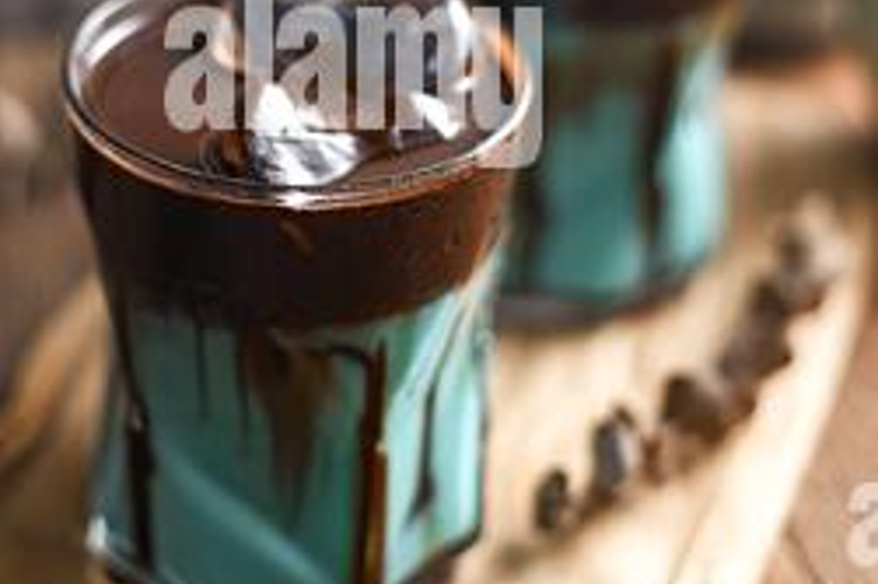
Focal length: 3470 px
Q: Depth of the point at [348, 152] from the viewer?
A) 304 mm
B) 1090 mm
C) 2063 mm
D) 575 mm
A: D
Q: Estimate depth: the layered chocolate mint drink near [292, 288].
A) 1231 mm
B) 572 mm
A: B
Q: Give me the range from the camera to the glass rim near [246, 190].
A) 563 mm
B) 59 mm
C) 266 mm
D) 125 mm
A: A
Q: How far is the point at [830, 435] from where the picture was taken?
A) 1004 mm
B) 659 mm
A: B
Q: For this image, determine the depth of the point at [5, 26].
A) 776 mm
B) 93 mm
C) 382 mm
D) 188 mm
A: A
